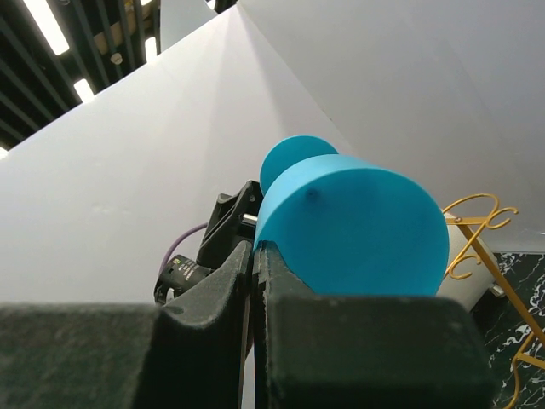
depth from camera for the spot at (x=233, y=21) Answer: Maybe 94.9 centimeters.
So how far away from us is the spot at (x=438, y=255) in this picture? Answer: Its depth is about 15.0 centimeters.
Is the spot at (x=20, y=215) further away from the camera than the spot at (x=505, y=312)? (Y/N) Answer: Y
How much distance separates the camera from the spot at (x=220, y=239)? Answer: About 31.9 centimeters.
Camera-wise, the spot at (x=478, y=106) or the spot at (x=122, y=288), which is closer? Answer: The spot at (x=478, y=106) is nearer.
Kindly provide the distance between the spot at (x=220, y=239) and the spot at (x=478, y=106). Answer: Roughly 61.4 centimeters.
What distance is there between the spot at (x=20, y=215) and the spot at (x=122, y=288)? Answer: Estimated: 28.6 centimeters.
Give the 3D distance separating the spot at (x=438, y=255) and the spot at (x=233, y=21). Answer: It's about 98.9 centimeters.
